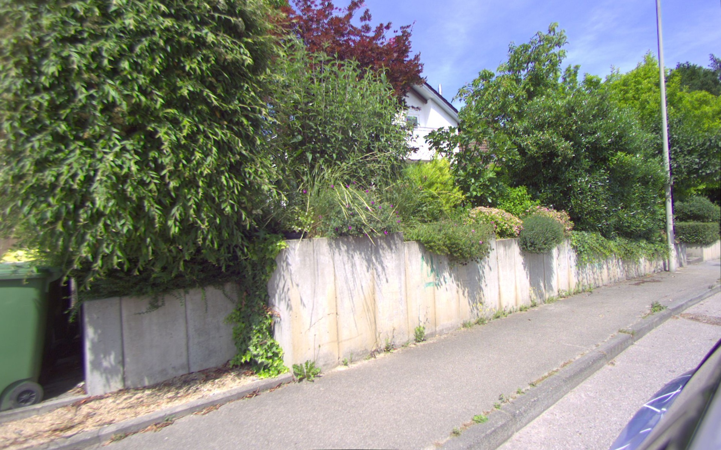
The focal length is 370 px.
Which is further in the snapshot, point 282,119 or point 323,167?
point 323,167

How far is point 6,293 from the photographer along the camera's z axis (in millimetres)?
2821

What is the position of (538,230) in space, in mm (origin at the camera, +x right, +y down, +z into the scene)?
(2867, 152, 5842)

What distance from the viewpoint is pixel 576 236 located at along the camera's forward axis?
7.14 m

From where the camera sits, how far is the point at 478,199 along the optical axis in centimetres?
770

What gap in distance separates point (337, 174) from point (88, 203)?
2490 millimetres

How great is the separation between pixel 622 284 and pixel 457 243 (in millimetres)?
5600

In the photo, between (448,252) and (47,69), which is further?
(448,252)

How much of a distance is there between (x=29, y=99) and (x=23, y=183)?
0.47 meters

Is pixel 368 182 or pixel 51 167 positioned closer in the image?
pixel 51 167

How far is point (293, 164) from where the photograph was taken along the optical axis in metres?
4.22

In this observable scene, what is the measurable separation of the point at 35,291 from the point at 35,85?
1.61 metres

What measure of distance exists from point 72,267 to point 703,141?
1408cm

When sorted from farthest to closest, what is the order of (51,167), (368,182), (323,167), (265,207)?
1. (368,182)
2. (323,167)
3. (265,207)
4. (51,167)

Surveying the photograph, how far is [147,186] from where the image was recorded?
2.52 m

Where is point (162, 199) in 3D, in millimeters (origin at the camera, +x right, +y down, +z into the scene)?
(-1390, -145, 2674)

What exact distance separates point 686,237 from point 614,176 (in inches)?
313

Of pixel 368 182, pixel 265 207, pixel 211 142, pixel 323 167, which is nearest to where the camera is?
pixel 211 142

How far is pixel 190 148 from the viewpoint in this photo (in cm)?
269

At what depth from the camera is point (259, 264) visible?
3493 mm

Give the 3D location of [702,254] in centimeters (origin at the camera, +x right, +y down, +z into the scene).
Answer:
(1184, 109, 1274)

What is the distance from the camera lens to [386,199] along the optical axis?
4.75m

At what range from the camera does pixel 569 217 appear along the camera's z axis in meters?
7.21
